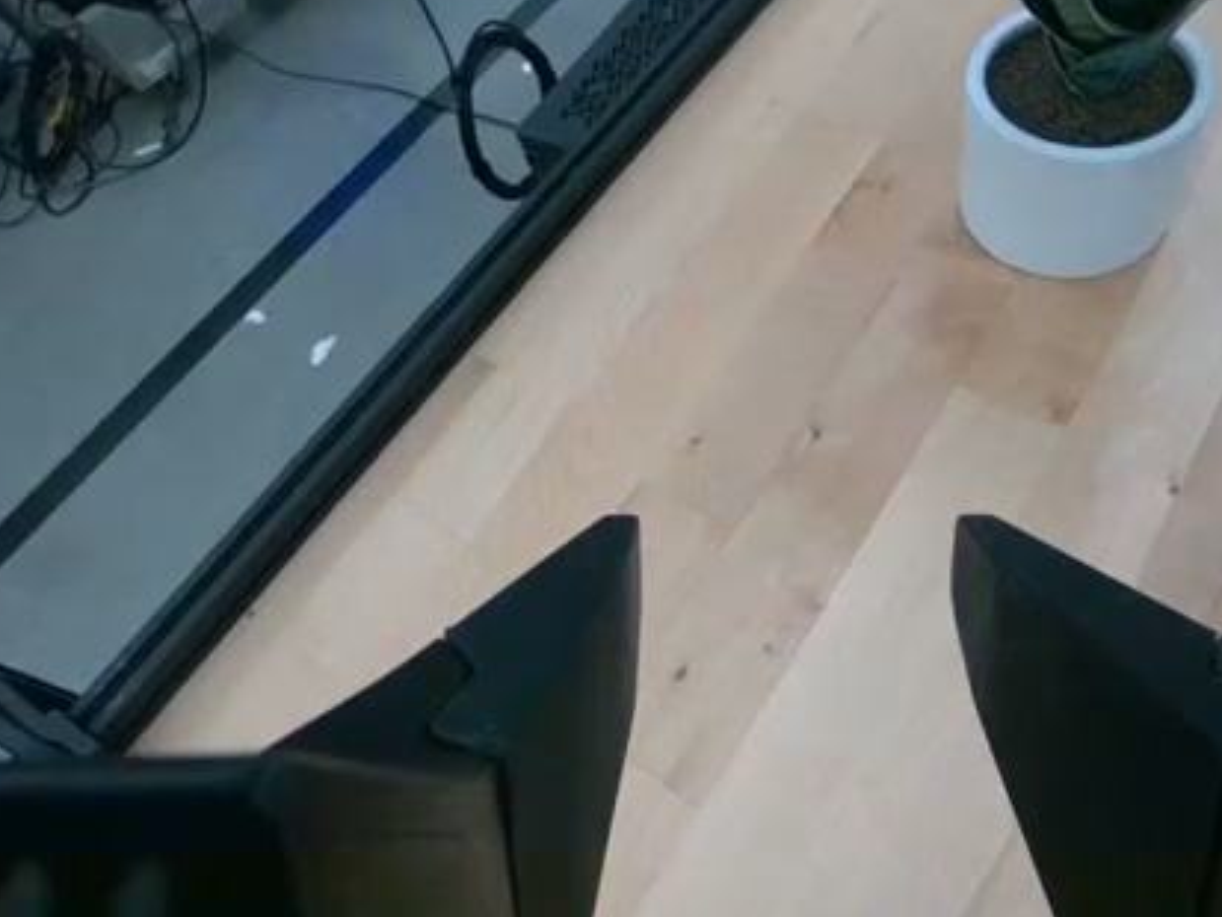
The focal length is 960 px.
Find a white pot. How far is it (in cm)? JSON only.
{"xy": [1069, 208], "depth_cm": 38.1}
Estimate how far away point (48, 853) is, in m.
0.04
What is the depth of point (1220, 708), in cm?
6.3
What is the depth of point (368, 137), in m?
1.98
